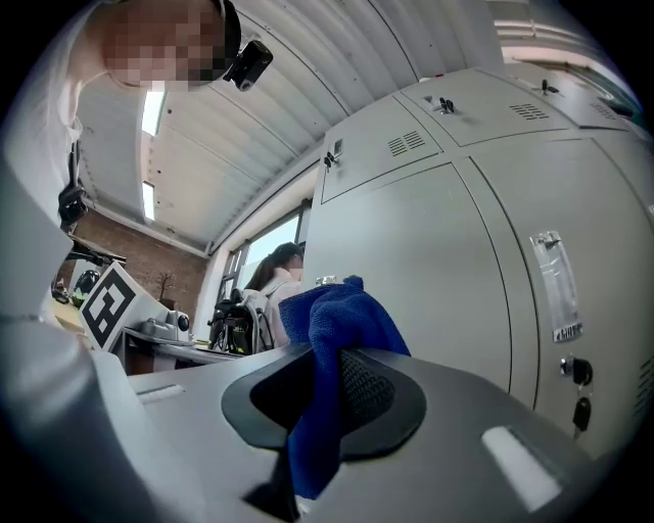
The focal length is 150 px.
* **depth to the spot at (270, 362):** 3in.
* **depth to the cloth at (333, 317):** 4in.
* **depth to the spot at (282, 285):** 25in.
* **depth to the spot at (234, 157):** 59in.
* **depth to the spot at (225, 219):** 100in.
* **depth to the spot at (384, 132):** 12in.
